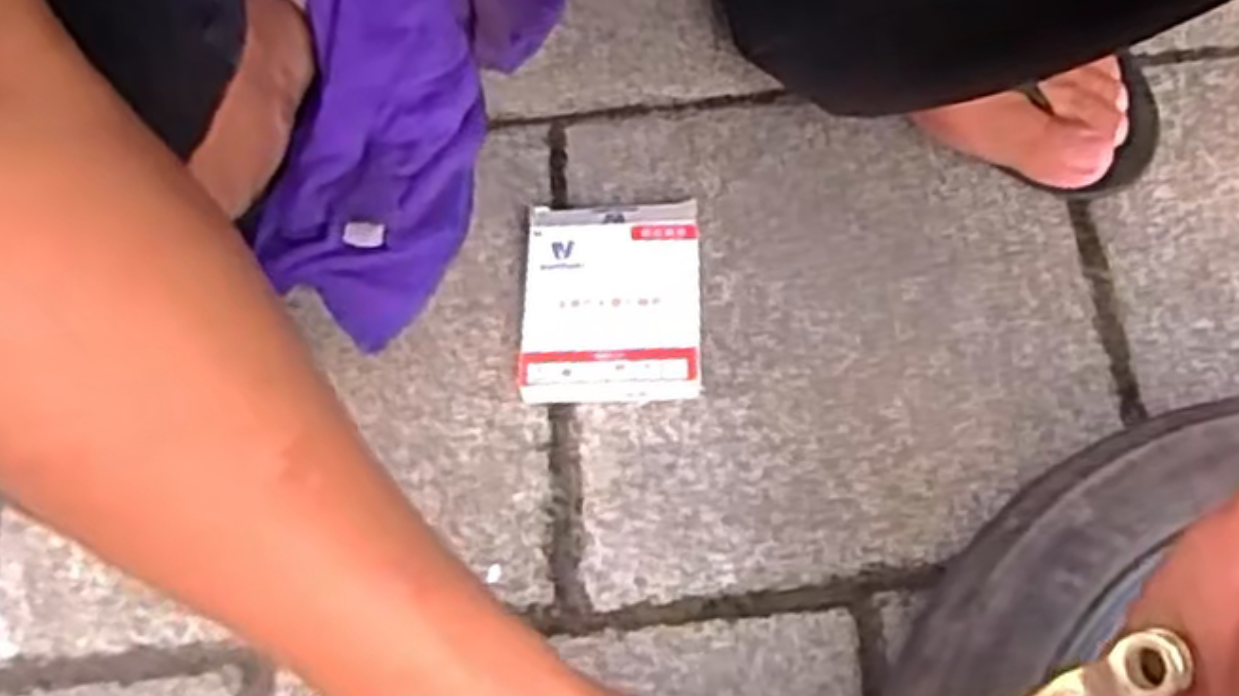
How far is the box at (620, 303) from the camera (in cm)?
57.4
